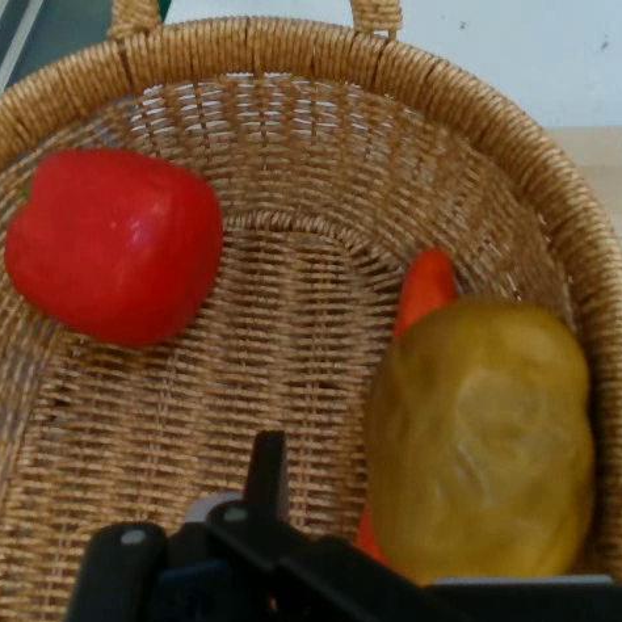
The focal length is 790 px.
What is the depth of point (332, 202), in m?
0.342
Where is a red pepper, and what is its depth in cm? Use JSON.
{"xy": [112, 242], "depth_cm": 27.4}
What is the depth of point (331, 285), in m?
0.332
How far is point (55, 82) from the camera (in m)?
0.305
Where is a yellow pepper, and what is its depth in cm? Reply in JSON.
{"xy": [480, 440], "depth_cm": 21.5}
